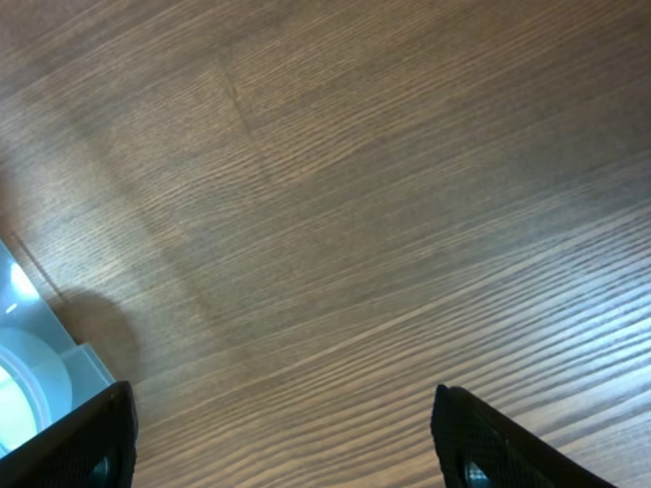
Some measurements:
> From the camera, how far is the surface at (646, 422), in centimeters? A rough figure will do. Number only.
33
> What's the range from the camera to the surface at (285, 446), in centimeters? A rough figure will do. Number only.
34
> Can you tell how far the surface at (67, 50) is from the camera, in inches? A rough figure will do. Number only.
12
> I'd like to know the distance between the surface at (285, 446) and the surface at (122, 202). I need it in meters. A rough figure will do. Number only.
0.22
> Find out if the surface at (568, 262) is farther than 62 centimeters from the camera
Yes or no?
No.
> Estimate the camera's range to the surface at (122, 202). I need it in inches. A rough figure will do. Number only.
12
